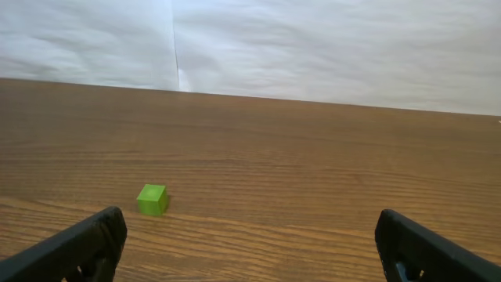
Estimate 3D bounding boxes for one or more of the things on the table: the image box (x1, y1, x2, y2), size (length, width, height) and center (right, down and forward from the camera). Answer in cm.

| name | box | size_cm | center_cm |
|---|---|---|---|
| green cube | [137, 184, 168, 216] | [2.9, 2.3, 3.0] | [-11.8, 7.4, 31.5] |

